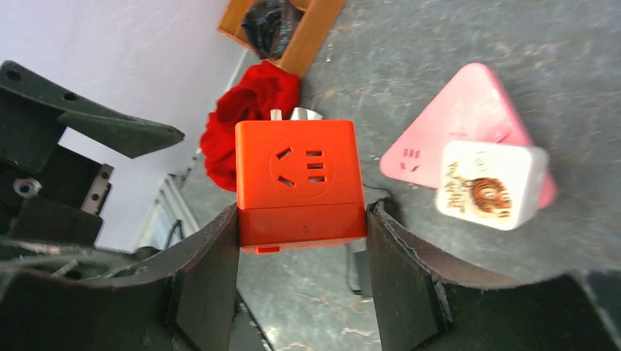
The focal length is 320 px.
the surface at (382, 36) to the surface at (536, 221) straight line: 282 millimeters.
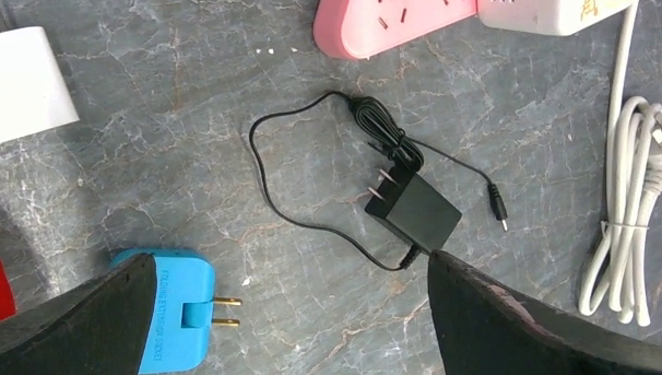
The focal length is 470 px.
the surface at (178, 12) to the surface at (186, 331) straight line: 167 millimeters.
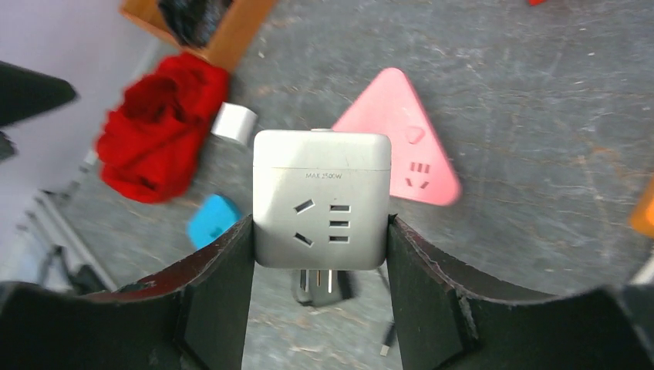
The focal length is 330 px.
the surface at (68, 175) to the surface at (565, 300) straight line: 780 millimeters.
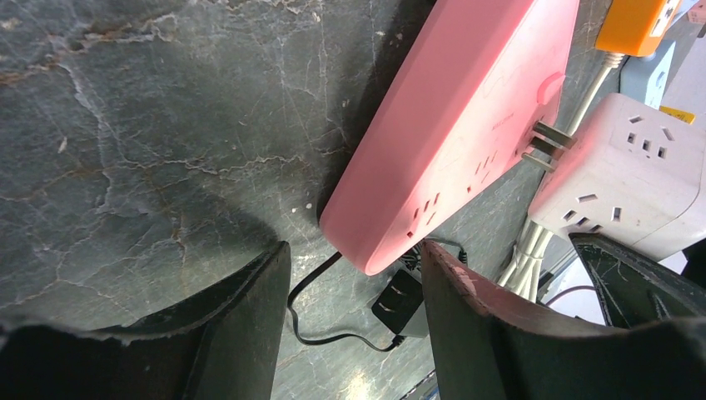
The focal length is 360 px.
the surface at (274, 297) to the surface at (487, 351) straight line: 69 millimeters.
